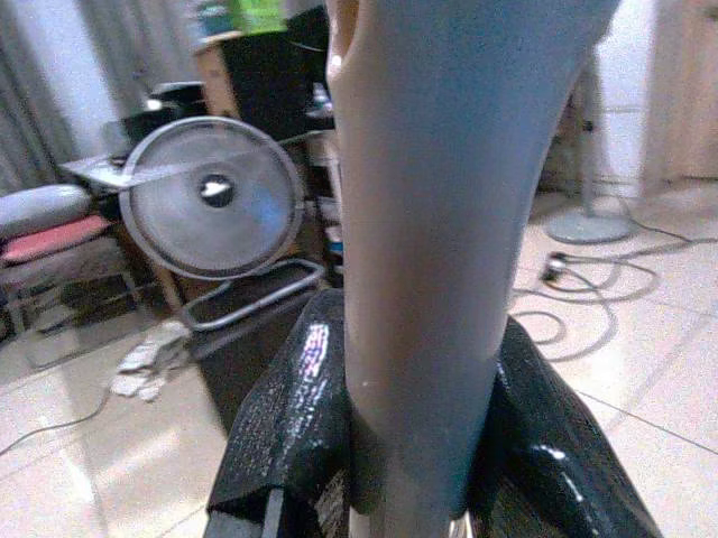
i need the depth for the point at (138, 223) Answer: 1064 millimeters
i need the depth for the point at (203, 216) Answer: 1112 millimeters
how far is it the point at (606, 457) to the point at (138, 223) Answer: 1155 millimeters
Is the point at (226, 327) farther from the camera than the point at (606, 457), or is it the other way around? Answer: the point at (226, 327)
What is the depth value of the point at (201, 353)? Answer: 1044 millimeters
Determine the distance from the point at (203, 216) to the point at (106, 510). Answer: 714 millimeters
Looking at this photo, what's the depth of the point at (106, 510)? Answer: 1053 millimeters
